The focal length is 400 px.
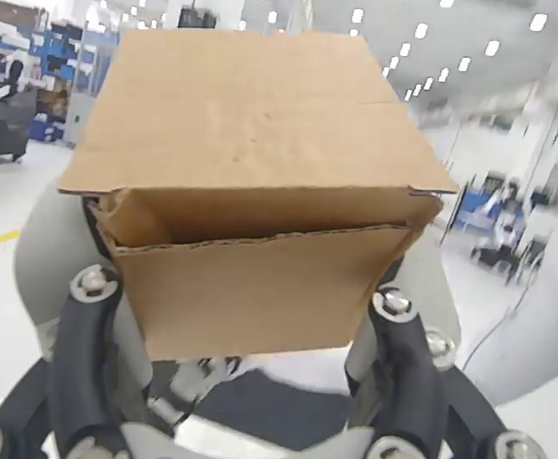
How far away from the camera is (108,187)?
76mm

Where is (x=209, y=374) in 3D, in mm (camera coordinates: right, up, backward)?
(-90, -187, -521)

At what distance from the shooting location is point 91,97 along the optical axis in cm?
576.3

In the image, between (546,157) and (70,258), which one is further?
(546,157)

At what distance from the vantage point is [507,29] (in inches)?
325.70

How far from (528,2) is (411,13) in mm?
2270

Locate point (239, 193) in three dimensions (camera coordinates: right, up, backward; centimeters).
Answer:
(-0.8, 0.7, -8.1)

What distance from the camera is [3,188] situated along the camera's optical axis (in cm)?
337.0

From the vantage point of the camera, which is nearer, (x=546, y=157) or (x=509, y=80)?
(x=546, y=157)

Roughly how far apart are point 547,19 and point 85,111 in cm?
914.3

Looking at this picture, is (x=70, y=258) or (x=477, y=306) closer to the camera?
(x=70, y=258)

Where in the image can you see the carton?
[243, 132]

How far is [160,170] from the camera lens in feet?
0.262

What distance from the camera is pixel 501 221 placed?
6.186 metres

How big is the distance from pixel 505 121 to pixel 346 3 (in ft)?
13.572

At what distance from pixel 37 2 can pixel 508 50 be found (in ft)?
31.385

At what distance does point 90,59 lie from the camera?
601.1 centimetres

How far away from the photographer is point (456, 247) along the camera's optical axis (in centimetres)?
666.4
